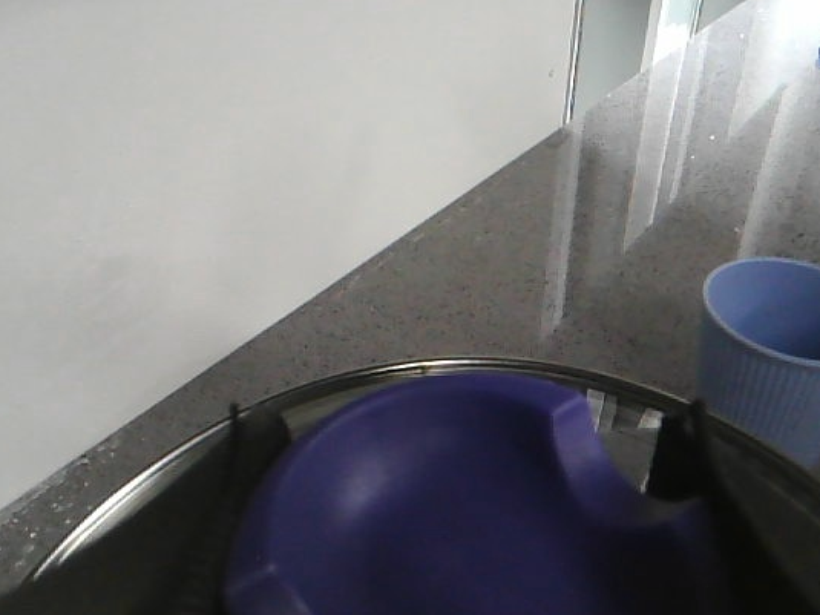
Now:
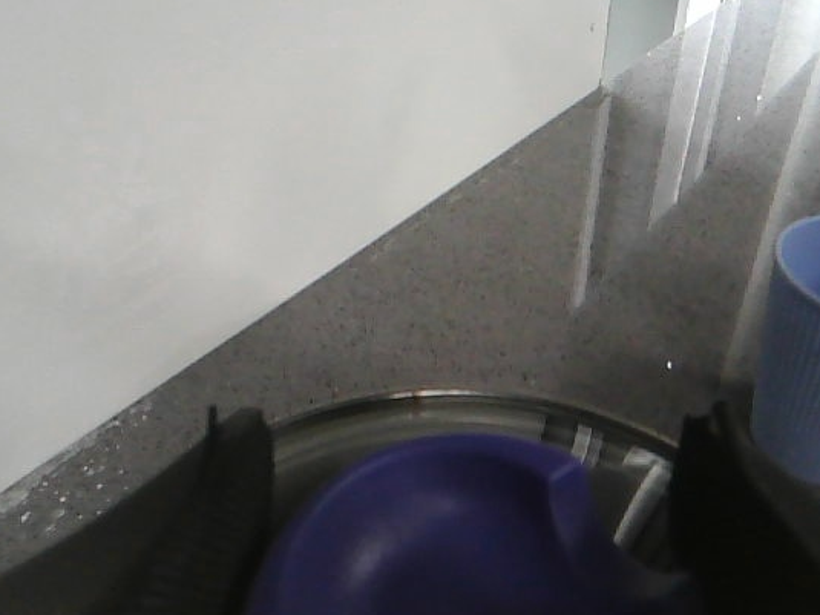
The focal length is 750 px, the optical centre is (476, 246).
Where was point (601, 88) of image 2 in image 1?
[562, 128]
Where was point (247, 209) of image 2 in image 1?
[213, 253]
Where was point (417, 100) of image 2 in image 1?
[380, 145]
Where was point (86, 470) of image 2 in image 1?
[55, 506]
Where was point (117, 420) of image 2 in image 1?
[85, 458]
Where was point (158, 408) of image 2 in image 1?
[125, 445]
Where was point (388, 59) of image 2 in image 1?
[350, 108]
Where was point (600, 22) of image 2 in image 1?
[559, 66]
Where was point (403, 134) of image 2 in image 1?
[367, 177]
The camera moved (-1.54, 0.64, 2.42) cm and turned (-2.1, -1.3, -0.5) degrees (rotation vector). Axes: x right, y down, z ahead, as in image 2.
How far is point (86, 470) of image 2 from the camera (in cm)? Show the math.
In image 1: (55, 506)
Lens distortion: small
Without the rotation = (55, 506) rotated by (2.1, 1.3, 0.5) degrees = (80, 469)
Parallax in x = 80 − 86 = -6 px, too small to triangulate
Depth by eye ≈ 34.9 cm
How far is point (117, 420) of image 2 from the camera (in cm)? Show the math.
In image 1: (85, 458)
Lens distortion: small
Without the rotation = (85, 458) rotated by (2.1, 1.3, 0.5) degrees = (108, 423)
Parallax in x = 108 − 117 = -9 px, too small to triangulate
Depth by eye ≈ 37.2 cm
